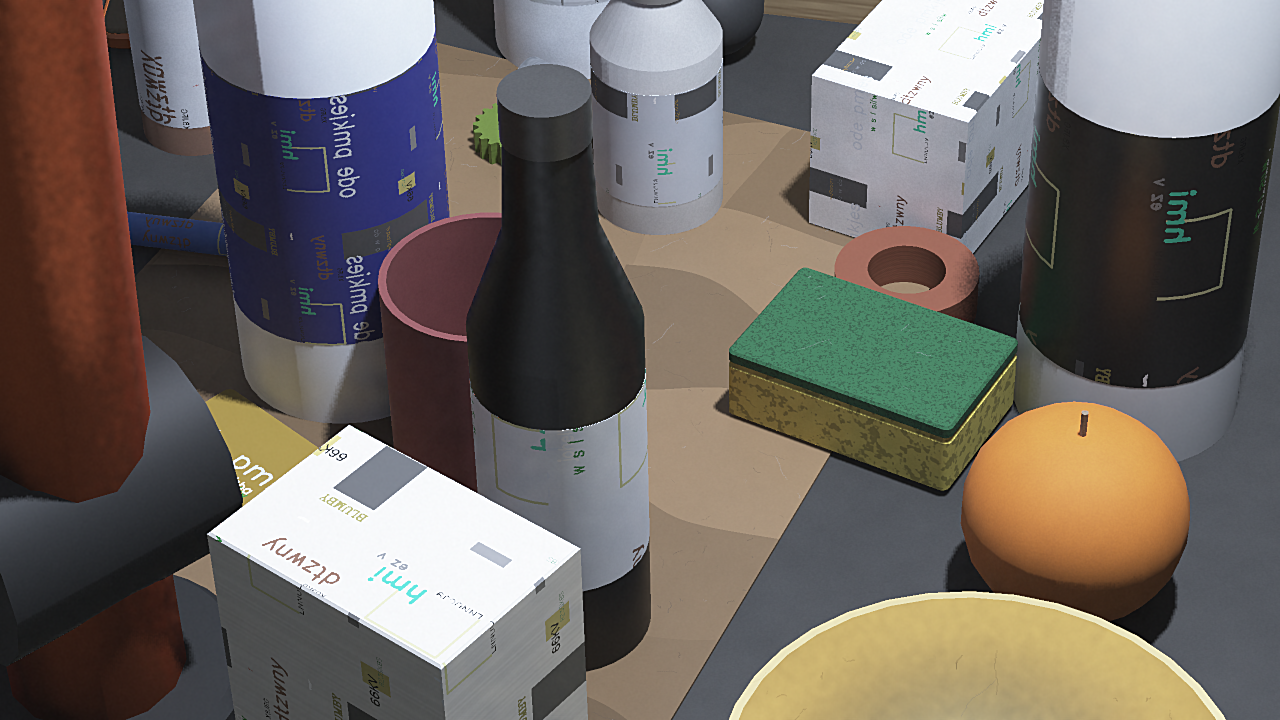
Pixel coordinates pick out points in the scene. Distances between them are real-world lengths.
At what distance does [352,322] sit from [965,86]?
0.270 meters

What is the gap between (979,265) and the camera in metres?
1.231

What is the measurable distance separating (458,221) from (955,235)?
0.725 feet

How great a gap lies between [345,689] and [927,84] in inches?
17.47

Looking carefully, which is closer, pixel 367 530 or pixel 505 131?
pixel 367 530

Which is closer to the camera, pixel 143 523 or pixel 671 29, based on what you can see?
pixel 143 523

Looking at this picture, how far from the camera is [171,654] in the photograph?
0.994 m

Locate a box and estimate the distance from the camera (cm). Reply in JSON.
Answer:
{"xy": [926, 118], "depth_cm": 118.7}

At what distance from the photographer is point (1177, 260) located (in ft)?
3.504

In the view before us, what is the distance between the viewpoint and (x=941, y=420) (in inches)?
43.38

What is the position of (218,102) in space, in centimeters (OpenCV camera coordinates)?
(-15.5, -9.5, 108.3)

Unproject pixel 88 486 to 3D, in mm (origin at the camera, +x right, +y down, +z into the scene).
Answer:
(-173, 40, 922)

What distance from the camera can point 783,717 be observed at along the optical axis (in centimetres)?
97.6

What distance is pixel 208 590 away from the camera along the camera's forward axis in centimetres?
104.3

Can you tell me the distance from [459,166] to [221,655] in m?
0.341

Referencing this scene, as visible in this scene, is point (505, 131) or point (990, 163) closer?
point (505, 131)

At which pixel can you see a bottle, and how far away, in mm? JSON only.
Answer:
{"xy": [563, 360], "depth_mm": 961}

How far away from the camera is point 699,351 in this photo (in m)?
1.189

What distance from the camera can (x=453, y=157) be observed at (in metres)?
1.296
